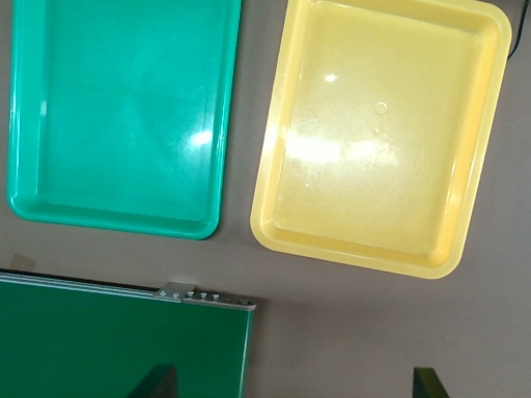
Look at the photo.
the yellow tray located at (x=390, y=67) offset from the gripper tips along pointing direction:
35.9 centimetres
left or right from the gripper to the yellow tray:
Right
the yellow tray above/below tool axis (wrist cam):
Up by 22.0 centimetres
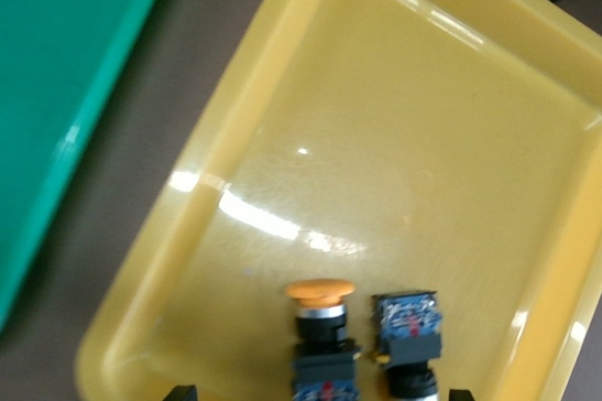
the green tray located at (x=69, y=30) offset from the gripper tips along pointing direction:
9.1 centimetres
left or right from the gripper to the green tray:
Left
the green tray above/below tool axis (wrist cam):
Up by 16.9 centimetres
